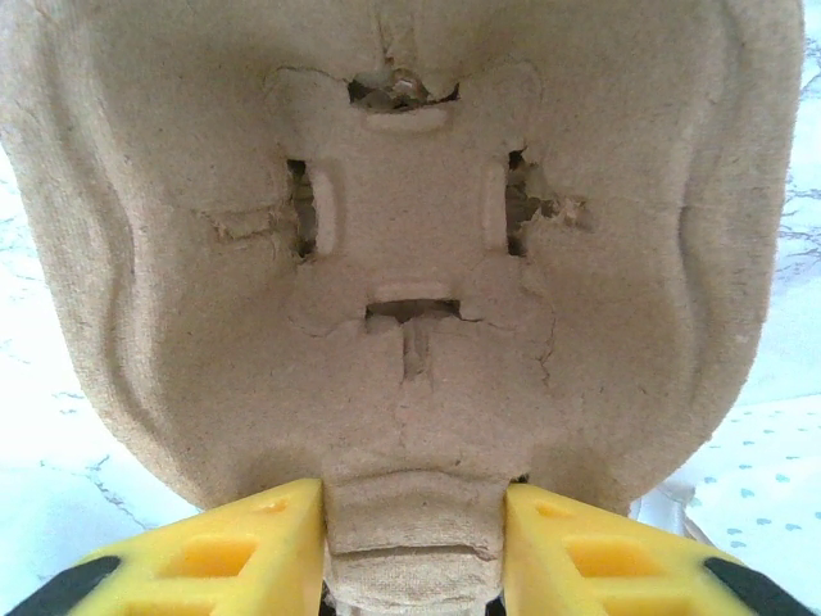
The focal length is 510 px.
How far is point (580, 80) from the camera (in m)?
0.09
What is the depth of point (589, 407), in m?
0.10
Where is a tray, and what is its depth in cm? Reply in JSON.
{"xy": [411, 257], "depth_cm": 11.6}
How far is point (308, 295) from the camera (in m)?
0.11
